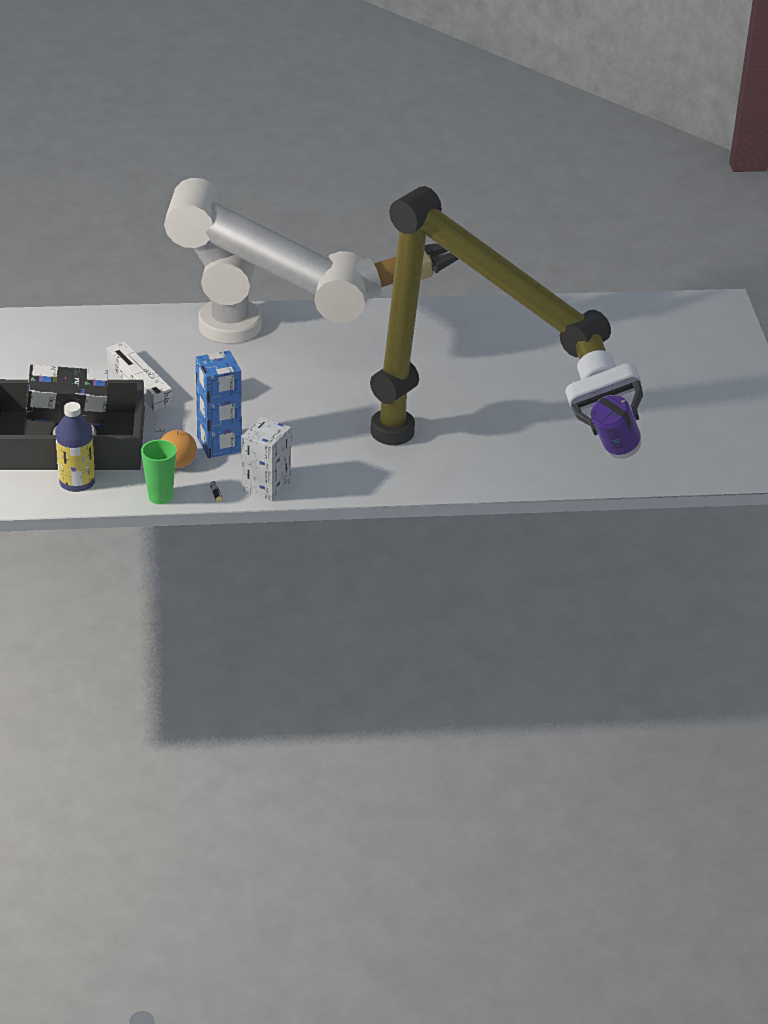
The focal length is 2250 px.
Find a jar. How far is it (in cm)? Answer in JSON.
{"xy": [616, 426], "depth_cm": 402.7}
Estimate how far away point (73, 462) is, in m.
4.290
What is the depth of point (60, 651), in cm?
491.1
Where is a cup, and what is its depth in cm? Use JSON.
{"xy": [159, 470], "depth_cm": 425.2}
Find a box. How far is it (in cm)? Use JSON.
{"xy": [266, 458], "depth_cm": 427.4}
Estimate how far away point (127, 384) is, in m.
4.497
